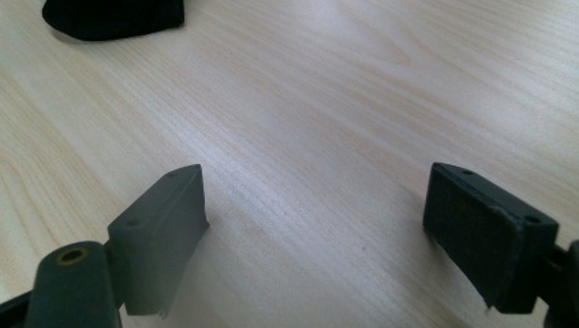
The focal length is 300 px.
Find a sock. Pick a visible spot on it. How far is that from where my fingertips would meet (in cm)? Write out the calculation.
Where the fingertips would meet: pixel (312, 181), depth ≈ 11.2 cm
Sock: pixel (90, 19), depth ≈ 14.7 cm
Forward = object depth - fingertip depth = 14.7 - 11.2 = 3.5 cm
Right of the fingertips ≈ -10.8 cm
Down from the fingertips ≈ -7.8 cm
Distance = sqrt(forward^2 + right^2 + down^2) = sqrt(3.5^2 + (-10.8)^2 + (-7.8)^2) = 13.8 cm
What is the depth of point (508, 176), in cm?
11.2
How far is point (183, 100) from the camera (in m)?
0.131
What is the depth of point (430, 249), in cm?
9.8
